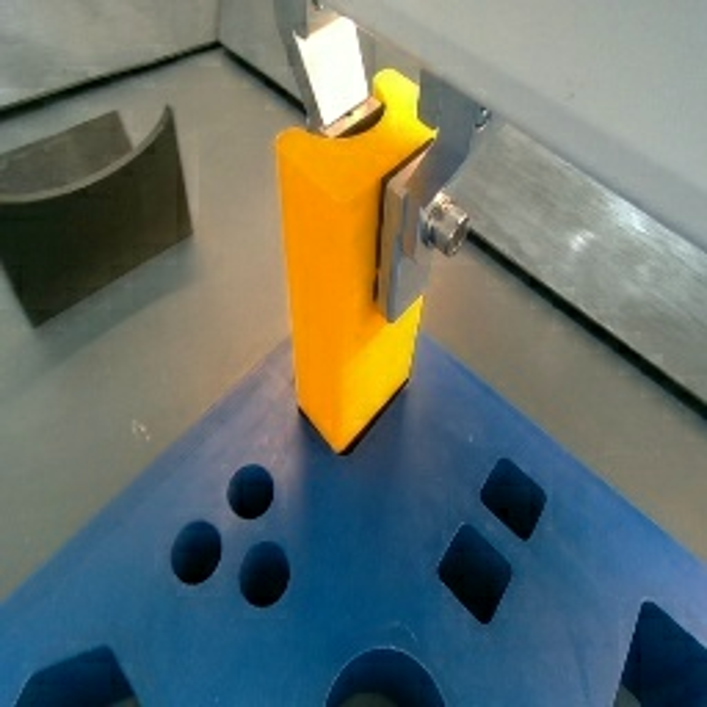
Question: Can you tell if the board at <567, 595> is more than 200 mm away from the camera? (Y/N)
Answer: N

Question: The surface at <470, 280> vs the surface at <230, 600>, which is nearer the lens?
Answer: surface at <230, 600>

Question: Give me the direct distance from the board at <567, 595> to the surface at <313, 299>. In mm, please. Just the number.
Answer: 125

Question: Find the depth of the surface at <360, 95>. In mm, please. Just the number.
Answer: 134

Question: How far is the surface at <542, 214> from me, looking through this camera, in mm? Just the number.
Answer: 325

Question: Let me know the depth of the surface at <437, 302>. In mm, please. Just the number.
Answer: 314

Question: What depth would a depth sensor at the camera report for the surface at <343, 81>, in mm? Just the number.
Answer: 128

Question: How far into the scene is the surface at <313, 299>, counting from the camera, in mm? Just the number.
Answer: 145

